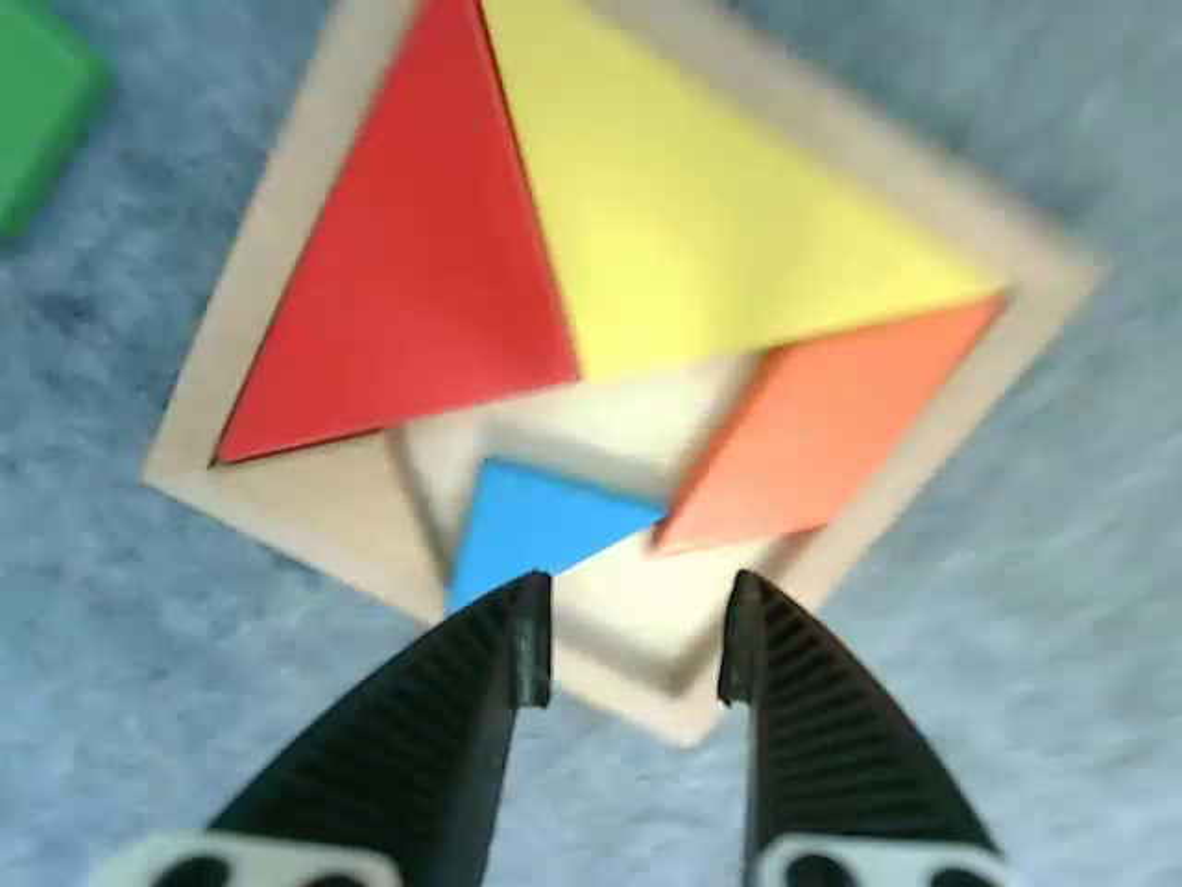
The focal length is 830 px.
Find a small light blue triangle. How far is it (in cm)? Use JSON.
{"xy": [538, 527], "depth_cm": 15.7}
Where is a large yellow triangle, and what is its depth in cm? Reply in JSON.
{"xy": [702, 222], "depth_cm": 13.0}
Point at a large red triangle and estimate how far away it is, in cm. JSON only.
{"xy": [416, 278], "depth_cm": 13.6}
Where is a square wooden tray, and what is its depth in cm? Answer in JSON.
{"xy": [252, 305], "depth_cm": 14.0}
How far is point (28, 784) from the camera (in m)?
0.202
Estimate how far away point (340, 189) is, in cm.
13.2
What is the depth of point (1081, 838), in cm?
18.7
